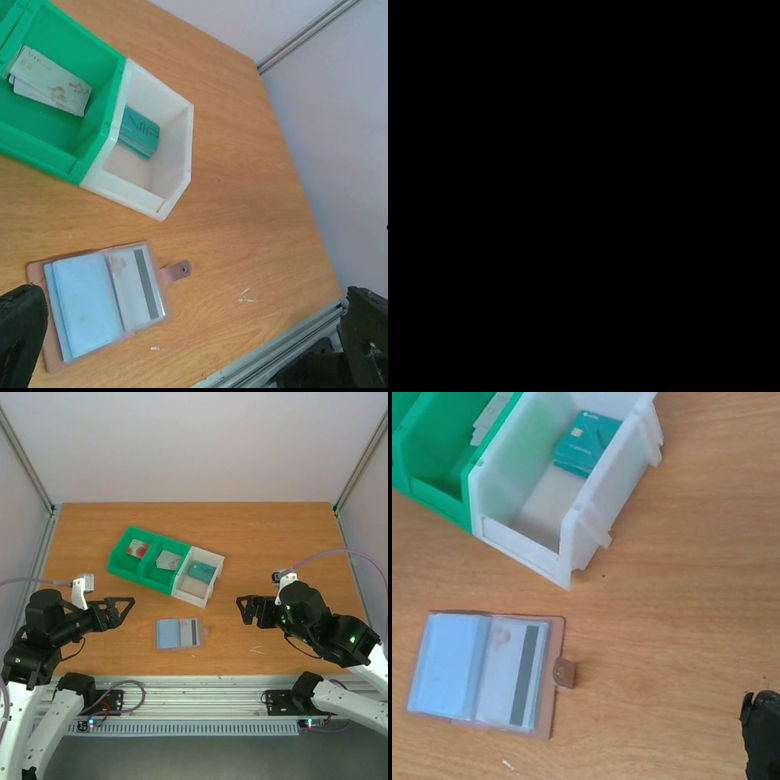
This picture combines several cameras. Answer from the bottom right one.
Query: Measure how far the green-and-white plastic tray at (519,544) and the pale grey dark-striped credit card at (524,675) are from each other. Reply in plain English.
Result: It's about 11.4 centimeters.
